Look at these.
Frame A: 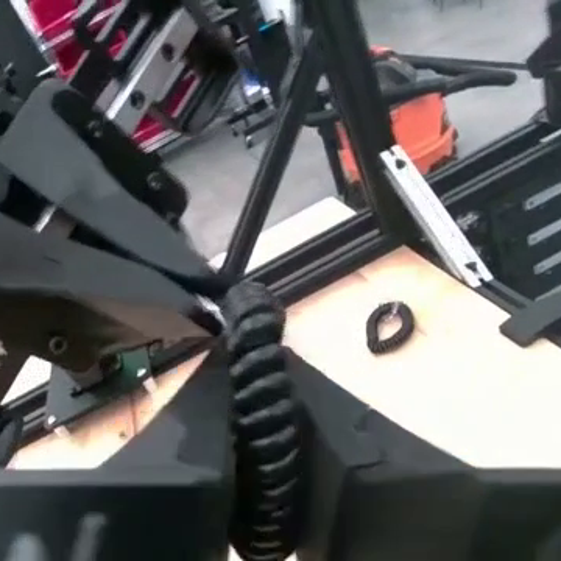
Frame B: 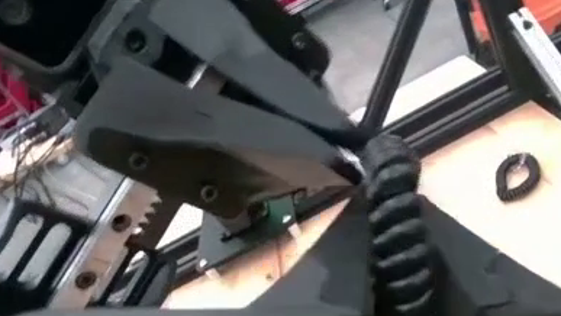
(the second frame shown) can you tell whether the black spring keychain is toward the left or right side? Right
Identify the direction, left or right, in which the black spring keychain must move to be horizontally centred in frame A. Left
